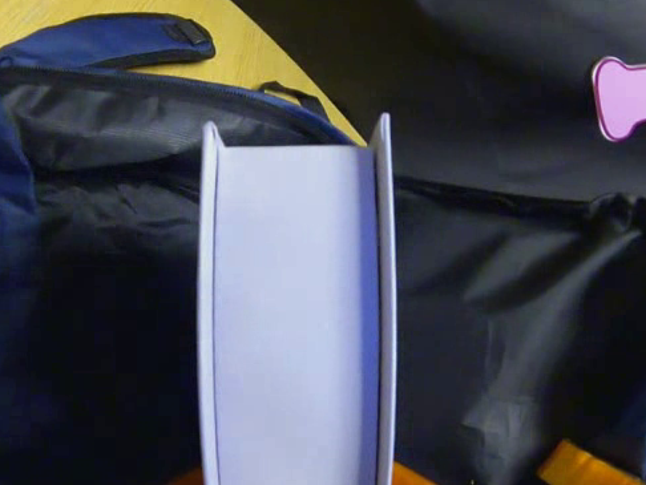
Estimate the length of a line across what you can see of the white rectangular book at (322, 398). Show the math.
Actual size ≈ 4.3 cm
Edge pixels: (200, 398), (395, 398)
Apparent size = 395 - 200 = 195 px
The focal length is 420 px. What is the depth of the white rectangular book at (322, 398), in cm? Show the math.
Distance = focal length · actual size / apparent size = 420 · 4.3 / 195 = 9.3 cm
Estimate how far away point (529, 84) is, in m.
0.415
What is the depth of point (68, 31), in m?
0.181
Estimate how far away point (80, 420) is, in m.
0.148
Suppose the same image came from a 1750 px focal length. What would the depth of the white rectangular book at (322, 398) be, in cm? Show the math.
Distance = focal length · actual size / apparent size = 1750 · 4.3 / 195 = 38.6 cm
